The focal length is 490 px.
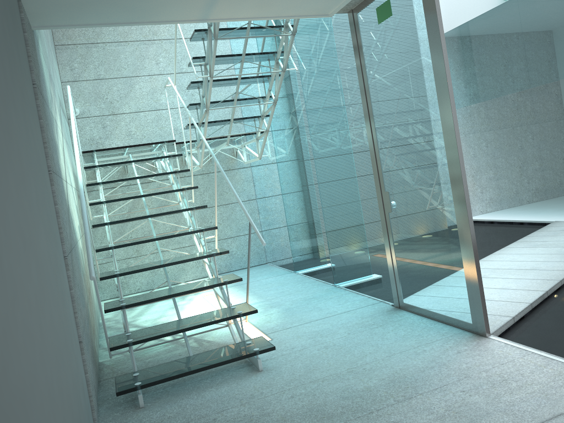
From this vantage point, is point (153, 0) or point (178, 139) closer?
point (153, 0)

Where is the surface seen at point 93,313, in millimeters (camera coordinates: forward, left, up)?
(3686, 1420, -899)

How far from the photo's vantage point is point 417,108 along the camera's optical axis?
281 centimetres

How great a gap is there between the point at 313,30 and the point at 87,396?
2.98 meters

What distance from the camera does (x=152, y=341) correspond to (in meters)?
3.51

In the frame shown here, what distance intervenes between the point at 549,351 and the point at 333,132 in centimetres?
210

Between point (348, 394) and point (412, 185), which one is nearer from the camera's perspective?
point (348, 394)

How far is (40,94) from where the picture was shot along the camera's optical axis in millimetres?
2392

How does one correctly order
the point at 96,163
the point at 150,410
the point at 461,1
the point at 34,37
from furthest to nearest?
1. the point at 461,1
2. the point at 96,163
3. the point at 34,37
4. the point at 150,410

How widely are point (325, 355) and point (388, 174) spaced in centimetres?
122

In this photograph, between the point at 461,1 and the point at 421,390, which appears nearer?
the point at 421,390

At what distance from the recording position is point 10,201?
1175mm

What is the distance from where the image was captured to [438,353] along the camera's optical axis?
2465mm

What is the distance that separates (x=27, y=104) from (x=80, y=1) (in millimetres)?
740

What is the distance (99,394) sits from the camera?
2678mm

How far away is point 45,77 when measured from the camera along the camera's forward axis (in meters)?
3.00

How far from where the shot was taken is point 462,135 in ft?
23.5

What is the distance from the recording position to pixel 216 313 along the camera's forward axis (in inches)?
115

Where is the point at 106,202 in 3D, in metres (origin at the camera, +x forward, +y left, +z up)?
(3.70, 1.33, -0.06)

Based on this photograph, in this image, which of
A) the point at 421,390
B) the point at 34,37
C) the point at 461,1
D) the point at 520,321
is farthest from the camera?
the point at 461,1

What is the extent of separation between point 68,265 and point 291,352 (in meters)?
1.33

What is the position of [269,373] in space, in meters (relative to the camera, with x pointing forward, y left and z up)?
(2.57, 0.07, -0.94)

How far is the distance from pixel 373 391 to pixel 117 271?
181 cm
